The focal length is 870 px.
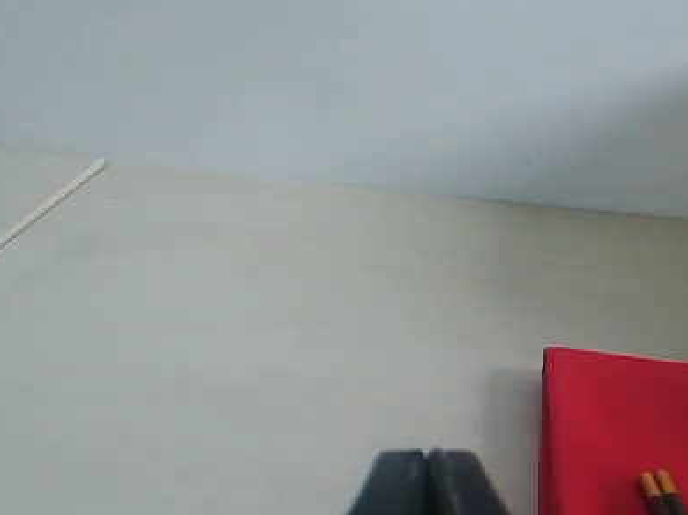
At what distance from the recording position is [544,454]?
387mm

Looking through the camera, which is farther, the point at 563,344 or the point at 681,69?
the point at 681,69

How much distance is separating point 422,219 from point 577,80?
0.143 meters

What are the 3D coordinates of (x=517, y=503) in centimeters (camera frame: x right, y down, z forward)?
(7.6, 10.8, 37.2)

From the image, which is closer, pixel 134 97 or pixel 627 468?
pixel 627 468

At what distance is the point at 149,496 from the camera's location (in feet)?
1.254

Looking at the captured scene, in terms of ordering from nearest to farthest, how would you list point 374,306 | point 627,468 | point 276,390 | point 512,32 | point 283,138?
point 627,468 < point 276,390 < point 374,306 < point 512,32 < point 283,138

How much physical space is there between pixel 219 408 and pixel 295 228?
19.4cm

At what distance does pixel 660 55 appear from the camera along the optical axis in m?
0.564

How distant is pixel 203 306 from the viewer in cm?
51.4

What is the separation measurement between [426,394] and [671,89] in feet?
0.948

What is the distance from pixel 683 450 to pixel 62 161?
1.673 feet

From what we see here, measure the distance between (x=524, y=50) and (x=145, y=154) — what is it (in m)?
0.302

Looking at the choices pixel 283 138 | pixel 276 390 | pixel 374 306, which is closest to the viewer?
pixel 276 390

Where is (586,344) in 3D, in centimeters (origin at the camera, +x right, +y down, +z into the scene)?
(13.7, 4.9, 48.0)

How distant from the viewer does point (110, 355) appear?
0.473 meters

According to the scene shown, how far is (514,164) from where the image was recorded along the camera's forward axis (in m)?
0.628

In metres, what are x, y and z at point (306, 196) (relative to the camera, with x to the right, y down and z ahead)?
(-0.027, -0.045, 0.644)

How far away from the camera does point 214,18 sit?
62.4 centimetres

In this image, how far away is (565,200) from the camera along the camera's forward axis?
63.3cm

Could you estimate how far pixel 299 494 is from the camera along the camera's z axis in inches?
14.95

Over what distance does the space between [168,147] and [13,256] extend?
16.3cm

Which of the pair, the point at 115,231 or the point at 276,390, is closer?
the point at 276,390
